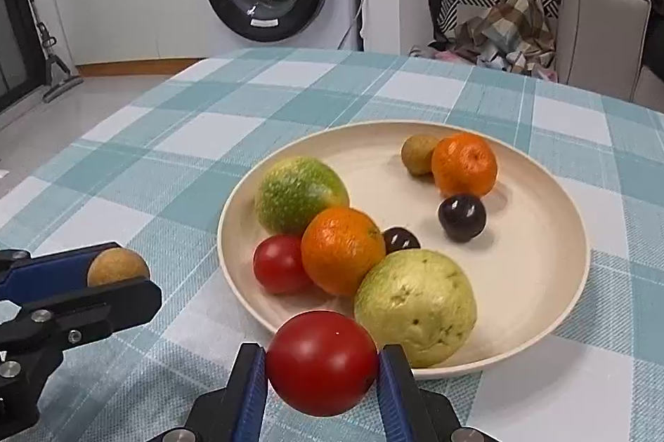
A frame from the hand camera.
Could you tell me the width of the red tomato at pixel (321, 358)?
3.0 cm
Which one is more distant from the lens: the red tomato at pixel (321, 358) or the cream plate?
the cream plate
